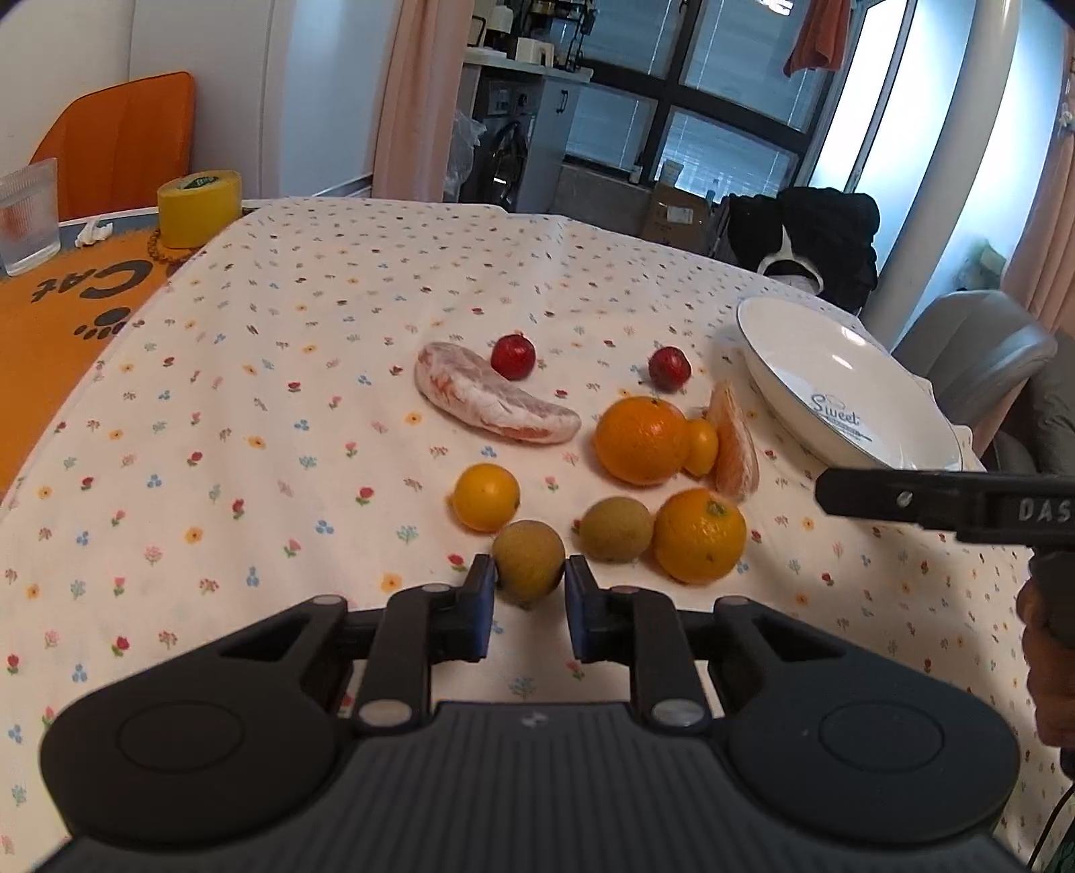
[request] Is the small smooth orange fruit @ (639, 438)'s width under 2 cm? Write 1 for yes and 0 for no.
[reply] 0
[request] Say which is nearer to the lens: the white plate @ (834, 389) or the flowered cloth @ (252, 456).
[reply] flowered cloth
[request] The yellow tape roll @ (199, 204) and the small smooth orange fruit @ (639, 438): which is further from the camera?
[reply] yellow tape roll
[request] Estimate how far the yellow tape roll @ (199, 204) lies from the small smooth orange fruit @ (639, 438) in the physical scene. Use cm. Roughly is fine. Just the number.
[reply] 39
